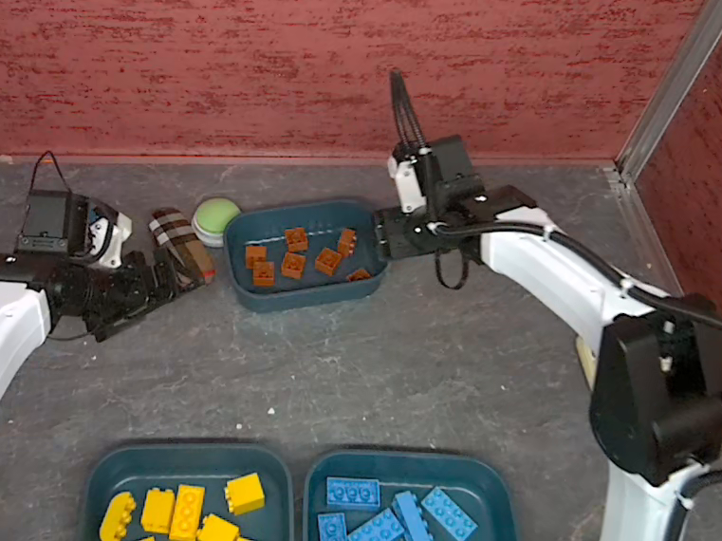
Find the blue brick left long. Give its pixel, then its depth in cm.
(333, 528), 84.4 cm
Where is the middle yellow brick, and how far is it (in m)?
(217, 535), 0.809 m
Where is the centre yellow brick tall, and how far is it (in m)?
(191, 498), 0.851 m
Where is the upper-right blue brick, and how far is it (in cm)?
(414, 526), 81.6 cm
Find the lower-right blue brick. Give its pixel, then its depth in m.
(459, 524), 0.836 m
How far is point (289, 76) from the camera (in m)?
1.14
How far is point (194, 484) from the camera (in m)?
0.86
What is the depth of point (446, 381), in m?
0.98
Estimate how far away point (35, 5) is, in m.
1.04
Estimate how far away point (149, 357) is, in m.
0.99
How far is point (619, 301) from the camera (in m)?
0.55
